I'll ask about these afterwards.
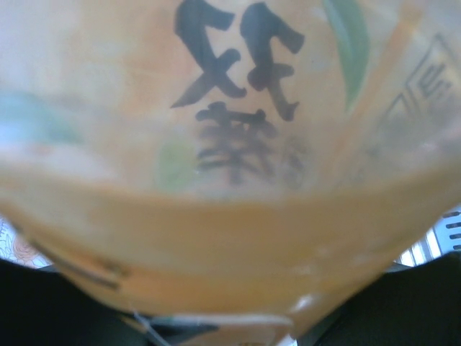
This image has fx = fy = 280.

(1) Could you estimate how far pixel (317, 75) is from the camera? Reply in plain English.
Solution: Its depth is about 327 millimetres.
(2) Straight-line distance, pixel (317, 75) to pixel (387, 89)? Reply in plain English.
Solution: My estimate is 83 millimetres.
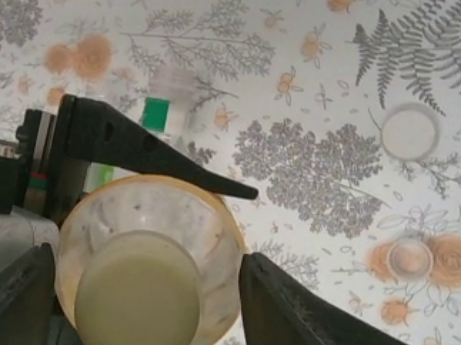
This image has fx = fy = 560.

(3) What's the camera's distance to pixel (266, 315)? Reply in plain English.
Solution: Roughly 114 millimetres.
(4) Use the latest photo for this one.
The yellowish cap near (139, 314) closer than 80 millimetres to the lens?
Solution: No
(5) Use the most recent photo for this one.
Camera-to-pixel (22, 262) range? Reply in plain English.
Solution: The depth is 124 millimetres.
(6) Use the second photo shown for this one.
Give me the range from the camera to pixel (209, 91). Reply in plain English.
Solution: The depth is 509 millimetres.
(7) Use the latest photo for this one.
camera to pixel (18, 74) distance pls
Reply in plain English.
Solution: Depth: 583 millimetres.
